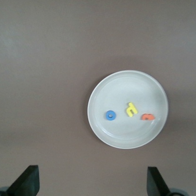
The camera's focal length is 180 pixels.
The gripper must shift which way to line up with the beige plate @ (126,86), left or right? Right
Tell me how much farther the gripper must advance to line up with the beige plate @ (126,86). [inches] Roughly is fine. Approximately 12 inches
